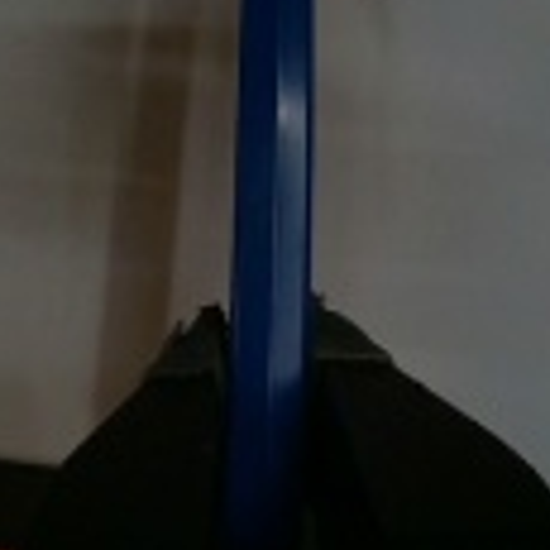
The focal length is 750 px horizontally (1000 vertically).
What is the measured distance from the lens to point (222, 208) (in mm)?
239

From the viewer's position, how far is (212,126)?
243 mm

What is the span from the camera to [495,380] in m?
0.225

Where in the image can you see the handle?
(275, 93)

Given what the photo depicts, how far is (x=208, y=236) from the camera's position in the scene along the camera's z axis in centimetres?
23.6
